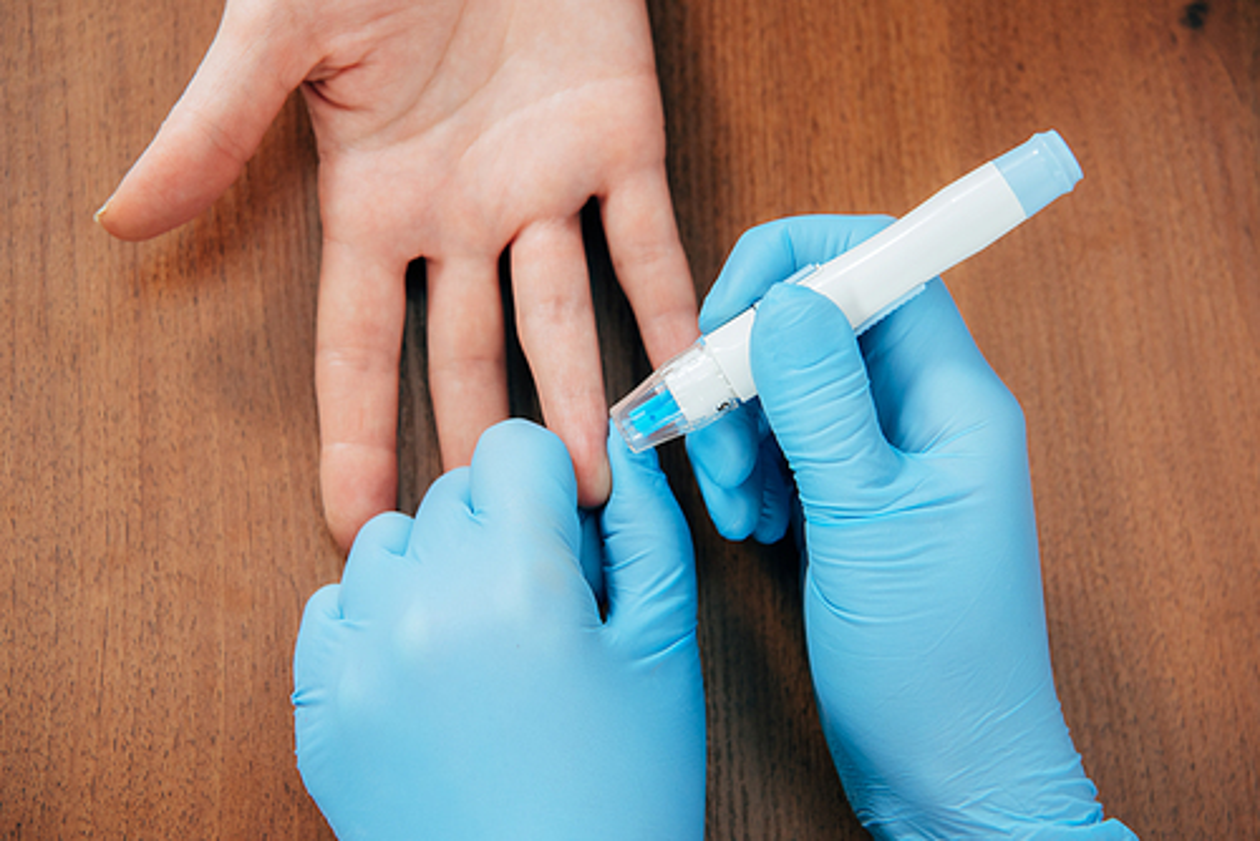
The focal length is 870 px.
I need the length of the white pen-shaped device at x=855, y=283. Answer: approximately 4.9 inches
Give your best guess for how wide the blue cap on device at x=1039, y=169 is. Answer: approximately 0.6 inches
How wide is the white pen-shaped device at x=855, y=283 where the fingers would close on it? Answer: approximately 0.7 inches
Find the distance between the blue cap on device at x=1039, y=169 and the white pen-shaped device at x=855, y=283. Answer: approximately 1.8 inches
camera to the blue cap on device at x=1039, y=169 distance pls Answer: approximately 7.7 inches
